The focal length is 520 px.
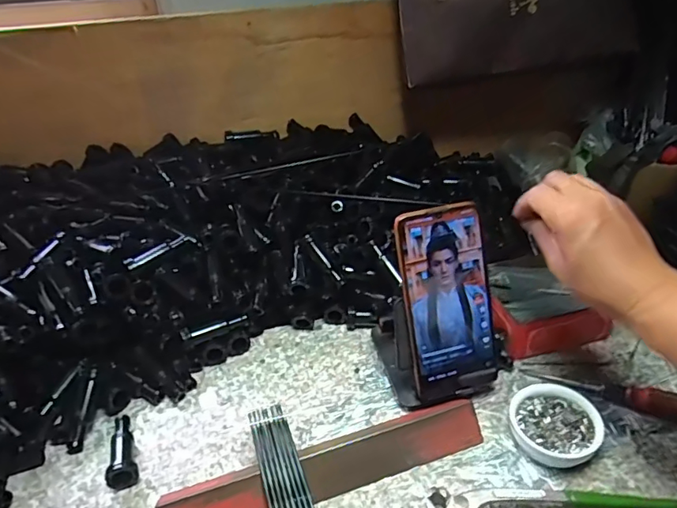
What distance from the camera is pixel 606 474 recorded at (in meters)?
0.41

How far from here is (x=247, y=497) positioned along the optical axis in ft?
1.29

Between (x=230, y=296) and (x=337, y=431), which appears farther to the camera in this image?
(x=230, y=296)

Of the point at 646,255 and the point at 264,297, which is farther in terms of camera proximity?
the point at 264,297

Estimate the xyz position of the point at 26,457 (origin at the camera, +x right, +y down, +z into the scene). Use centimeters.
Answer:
(-25.8, 16.9, 44.6)

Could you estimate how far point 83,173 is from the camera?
63.1cm

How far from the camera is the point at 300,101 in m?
0.71

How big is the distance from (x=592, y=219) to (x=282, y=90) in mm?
459

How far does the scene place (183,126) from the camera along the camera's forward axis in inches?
26.86

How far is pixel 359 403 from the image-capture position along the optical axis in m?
0.48

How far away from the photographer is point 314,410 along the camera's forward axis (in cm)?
48.1

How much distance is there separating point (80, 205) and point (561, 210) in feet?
1.64

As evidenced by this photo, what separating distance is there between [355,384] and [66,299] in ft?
0.92

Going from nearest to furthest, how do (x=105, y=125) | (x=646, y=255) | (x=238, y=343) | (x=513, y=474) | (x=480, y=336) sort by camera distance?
(x=646, y=255), (x=513, y=474), (x=480, y=336), (x=238, y=343), (x=105, y=125)

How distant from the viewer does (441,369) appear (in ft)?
1.50

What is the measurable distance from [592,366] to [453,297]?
0.18 m

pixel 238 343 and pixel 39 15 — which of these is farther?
pixel 39 15

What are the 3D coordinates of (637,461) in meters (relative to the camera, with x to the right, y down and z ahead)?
(0.248, 0.172, 0.416)

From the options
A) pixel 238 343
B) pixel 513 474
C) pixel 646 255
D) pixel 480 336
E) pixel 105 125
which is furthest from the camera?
pixel 105 125

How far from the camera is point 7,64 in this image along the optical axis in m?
0.61

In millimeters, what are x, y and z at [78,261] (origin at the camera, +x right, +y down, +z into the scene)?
(-257, 8, 532)

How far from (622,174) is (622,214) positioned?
35.9cm

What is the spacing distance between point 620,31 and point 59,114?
2.236 feet
